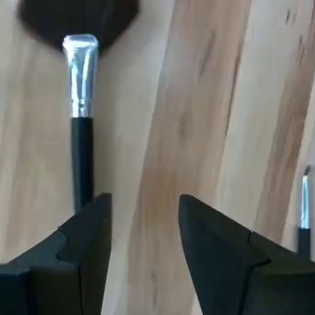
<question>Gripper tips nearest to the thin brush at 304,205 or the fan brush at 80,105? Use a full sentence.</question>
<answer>Of the thin brush at 304,205 and the fan brush at 80,105, the one closer to the gripper's fingertips is the fan brush.</answer>
